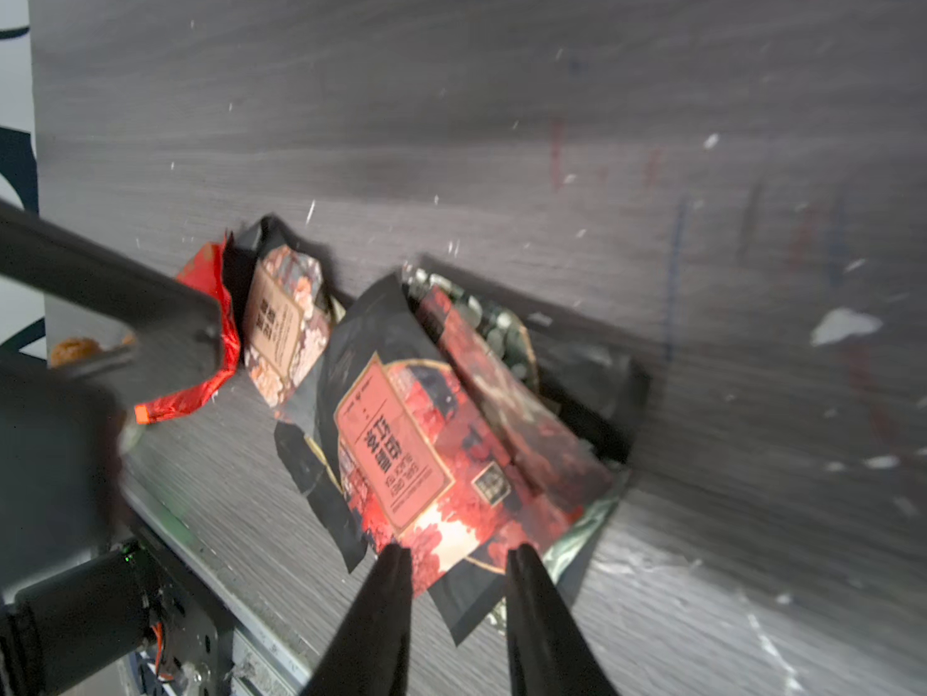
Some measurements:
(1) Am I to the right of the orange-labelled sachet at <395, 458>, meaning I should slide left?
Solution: Yes
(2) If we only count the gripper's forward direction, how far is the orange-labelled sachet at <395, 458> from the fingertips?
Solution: Roughly 0.037 m
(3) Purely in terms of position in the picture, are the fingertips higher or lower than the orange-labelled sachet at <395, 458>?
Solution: Lower
